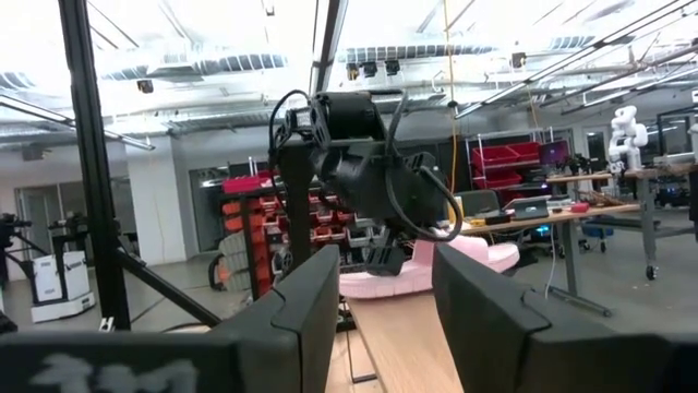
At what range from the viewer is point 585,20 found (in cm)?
436.6

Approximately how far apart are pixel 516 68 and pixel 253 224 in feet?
14.646

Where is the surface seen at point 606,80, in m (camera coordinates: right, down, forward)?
(3.805, -1.755, 5.192)

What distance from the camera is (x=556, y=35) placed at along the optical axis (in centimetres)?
434.8

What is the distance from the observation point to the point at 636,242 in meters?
4.189

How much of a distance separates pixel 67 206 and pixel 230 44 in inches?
135.32

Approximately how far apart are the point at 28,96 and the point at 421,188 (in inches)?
198.24

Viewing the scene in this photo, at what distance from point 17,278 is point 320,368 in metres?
5.621

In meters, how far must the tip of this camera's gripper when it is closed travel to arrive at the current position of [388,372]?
0.206

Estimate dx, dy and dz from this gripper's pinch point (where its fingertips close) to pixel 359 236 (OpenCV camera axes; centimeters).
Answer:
(4.8, 23.1, 223.7)

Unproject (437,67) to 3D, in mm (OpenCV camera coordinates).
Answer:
(1183, -1780, 4776)

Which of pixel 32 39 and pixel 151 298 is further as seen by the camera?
pixel 151 298

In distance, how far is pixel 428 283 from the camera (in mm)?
431

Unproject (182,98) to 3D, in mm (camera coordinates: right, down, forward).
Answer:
(-2140, -1270, 4479)

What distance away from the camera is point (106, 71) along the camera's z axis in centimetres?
359.5

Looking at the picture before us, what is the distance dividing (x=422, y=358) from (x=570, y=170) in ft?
14.950

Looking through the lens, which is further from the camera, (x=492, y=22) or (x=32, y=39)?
(x=492, y=22)

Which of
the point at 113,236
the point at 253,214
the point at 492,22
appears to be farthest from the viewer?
the point at 492,22

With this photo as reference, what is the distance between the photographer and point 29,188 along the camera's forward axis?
486.2 cm

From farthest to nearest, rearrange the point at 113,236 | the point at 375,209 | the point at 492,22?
the point at 492,22
the point at 113,236
the point at 375,209

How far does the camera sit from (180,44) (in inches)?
144.47

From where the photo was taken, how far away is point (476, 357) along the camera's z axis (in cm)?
7.6

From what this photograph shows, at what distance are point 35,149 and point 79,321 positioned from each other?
2.815 metres

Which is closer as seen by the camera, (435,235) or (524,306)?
(524,306)

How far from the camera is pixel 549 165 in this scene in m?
4.539

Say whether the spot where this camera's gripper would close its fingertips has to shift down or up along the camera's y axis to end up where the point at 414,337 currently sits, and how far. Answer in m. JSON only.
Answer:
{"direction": "down", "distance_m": 0.113}

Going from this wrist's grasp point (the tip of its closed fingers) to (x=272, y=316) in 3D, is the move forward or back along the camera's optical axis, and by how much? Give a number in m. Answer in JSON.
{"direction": "back", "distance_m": 0.046}
